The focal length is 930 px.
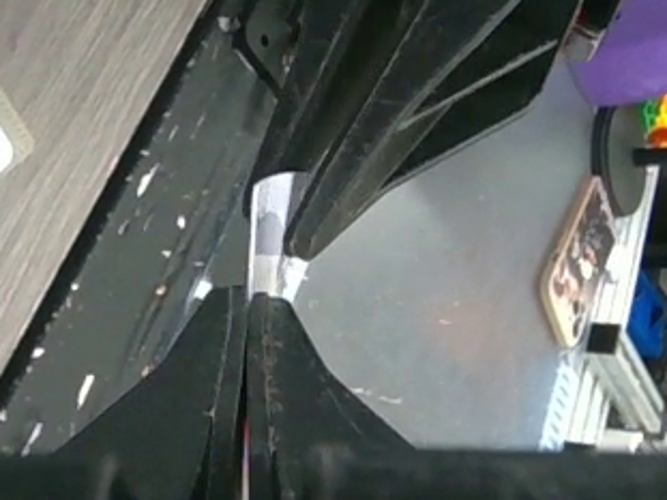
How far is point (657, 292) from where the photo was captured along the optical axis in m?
3.737

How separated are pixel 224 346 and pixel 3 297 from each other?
0.261 m

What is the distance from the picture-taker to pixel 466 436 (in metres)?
0.653

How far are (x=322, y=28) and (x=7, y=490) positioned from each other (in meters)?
0.173

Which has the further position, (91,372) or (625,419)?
(625,419)

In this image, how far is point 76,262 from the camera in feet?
1.236

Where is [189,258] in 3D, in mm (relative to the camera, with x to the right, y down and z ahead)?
(-67, 4, 429)

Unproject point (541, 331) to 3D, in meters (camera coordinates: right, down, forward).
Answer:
(0.163, 0.063, 0.757)

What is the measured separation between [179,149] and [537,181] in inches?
15.82

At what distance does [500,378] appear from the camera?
0.699 meters

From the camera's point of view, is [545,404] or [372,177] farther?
[545,404]

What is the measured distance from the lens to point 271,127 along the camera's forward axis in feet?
0.688

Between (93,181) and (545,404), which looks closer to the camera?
(93,181)

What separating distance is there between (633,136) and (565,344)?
0.766 ft

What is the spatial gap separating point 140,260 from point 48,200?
0.184ft

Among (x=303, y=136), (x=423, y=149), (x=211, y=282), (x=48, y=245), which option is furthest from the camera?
(x=211, y=282)

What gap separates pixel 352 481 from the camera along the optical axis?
0.034 meters

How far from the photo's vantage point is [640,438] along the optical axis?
90.6 centimetres

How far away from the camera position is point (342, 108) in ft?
0.676

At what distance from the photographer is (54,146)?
36.5 cm

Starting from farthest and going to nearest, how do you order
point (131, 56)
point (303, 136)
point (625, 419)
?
point (625, 419)
point (131, 56)
point (303, 136)

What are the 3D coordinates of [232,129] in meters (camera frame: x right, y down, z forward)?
(-0.050, -0.059, 0.453)

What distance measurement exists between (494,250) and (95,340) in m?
0.375
